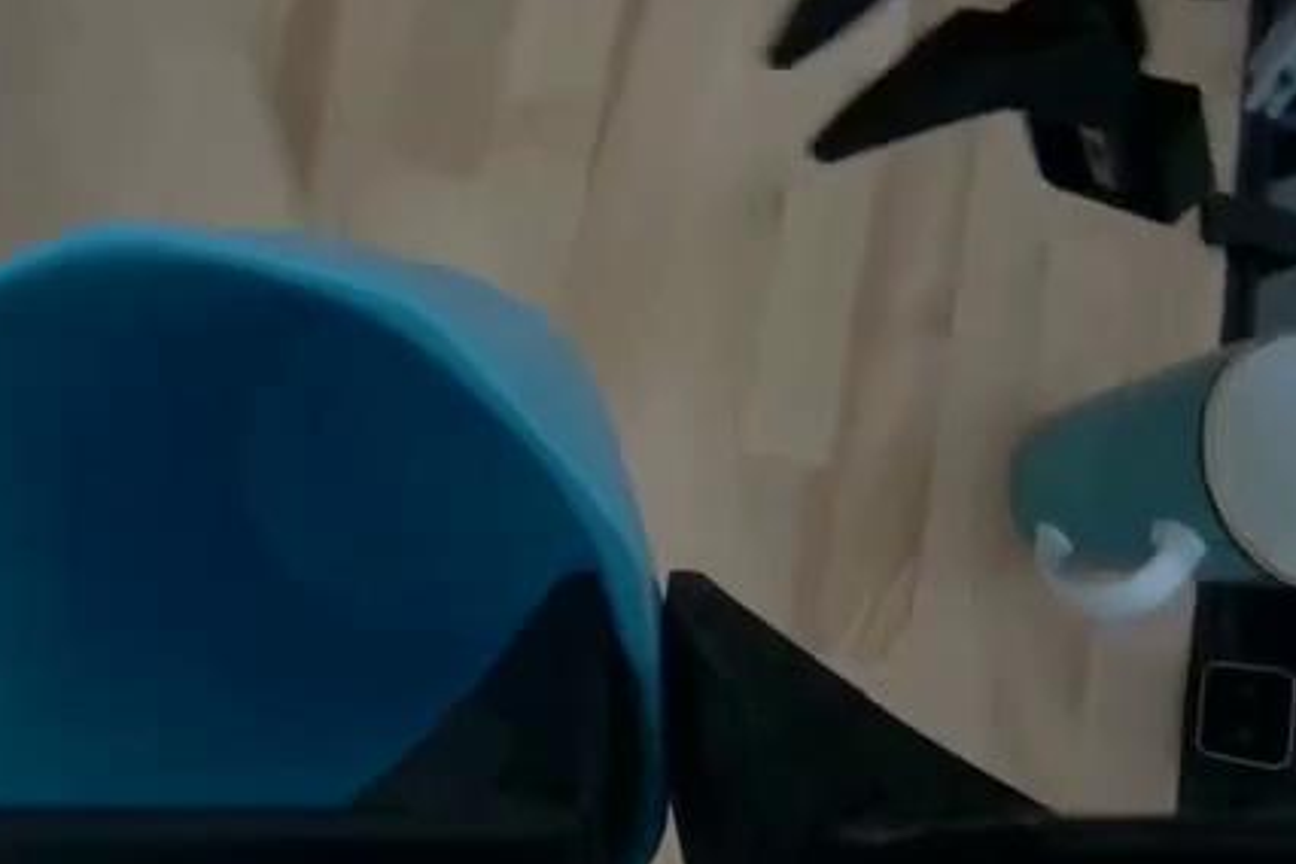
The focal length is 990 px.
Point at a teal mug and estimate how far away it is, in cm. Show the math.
Location: (1227, 473)
Edge pixels: (1200, 361), (1227, 579)
Apparent size = √((1227 - 1200)² + (579 - 361)²) = 220 px
Physical size ≈ 8.0 cm
Distance from the camera = focal length × physical size / apparent size = 990 × 8.0 / 220 = 36.0 cm
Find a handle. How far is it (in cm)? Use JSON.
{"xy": [1105, 597], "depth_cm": 36.5}
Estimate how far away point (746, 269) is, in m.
0.44
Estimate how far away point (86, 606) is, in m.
0.14
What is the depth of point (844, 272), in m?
0.45
